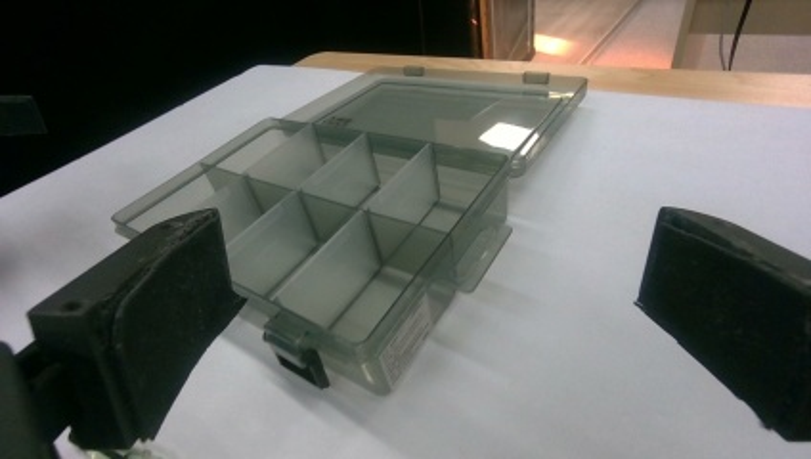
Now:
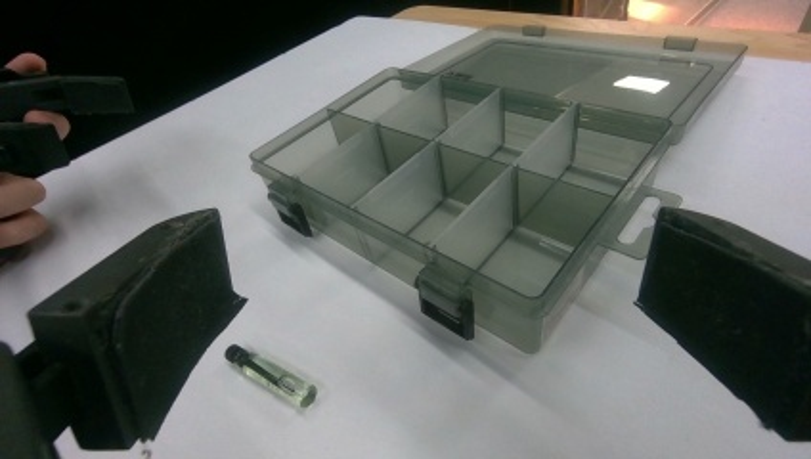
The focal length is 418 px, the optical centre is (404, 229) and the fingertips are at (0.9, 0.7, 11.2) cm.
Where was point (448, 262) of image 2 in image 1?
[288, 313]
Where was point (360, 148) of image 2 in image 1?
[230, 201]
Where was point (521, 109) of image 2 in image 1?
[387, 151]
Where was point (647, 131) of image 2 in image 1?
[492, 165]
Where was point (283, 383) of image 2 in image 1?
out of view
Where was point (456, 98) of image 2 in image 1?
[332, 143]
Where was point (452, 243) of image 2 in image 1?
[303, 291]
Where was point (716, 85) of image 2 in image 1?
[561, 117]
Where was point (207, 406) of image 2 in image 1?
out of view
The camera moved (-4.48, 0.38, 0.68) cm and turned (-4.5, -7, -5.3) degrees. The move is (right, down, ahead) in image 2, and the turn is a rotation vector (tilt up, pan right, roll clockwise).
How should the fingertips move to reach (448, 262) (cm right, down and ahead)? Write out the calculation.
Match in image 1: (288, 313)
Lens distortion: small
Corrected for the turn = (288, 313) rotated by (4.5, 7, 5.3) degrees = (337, 269)
Parallax in x = 337 - 448 = -111 px
Pixels from centre = 337 - 404 = -67 px
Depth = (focal length * move right - pixels from centre * move ahead) / parallax = (418 * (-4.48) - (-67) * 0.68) / (-111) = (-1872.64 - (-45.56)) / (-111) = -1827.08 / (-111) = 16.5 cm
Right of the camera = (x - centre x) * depth / focal length = (448 - 404) * 16.5 / 418 = 1.7 cm
Down from the camera = (y - centre y) * depth / focal length = (262 - 229) * 16.5 / 418 = 1.3 cm
From the fingertips = (right, down, depth) - fingertips = (1.7, 1.3, 16.5) - (0.9, 0.7, 11.2) = (0.8, 0.6, 5.3) cm
Between the fingers? no
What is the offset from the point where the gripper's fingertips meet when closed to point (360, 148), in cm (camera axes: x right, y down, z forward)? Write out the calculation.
Match in image 1: (230, 201)
Lens distortion: small
Corrected for the turn = (230, 201) rotated by (4.5, 7, 5.3) degrees = (291, 156)
Parallax in x = 291 - 360 = -69 px
Pixels from centre = 291 - 404 = -113 px
Depth = (focal length * move right - pixels from centre * move ahead) / parallax = (418 * (-4.48) - (-113) * 0.68) / (-69) = (-1872.64 - (-76.84)) / (-69) = -1795.8 / (-69) = 26.0 cm
Right of the camera = (x - centre x) * depth / focal length = (360 - 404) * 26.0 / 418 = -2.7 cm
Down from the camera = (y - centre y) * depth / focal length = (148 - 229) * 26.0 / 418 = -5.0 cm
From the fingertips = (right, down, depth) - fingertips = (-2.7, -5.0, 26.0) - (0.9, 0.7, 11.2) = (-3.6, -5.7, 14.8) cm
Between the fingers? no
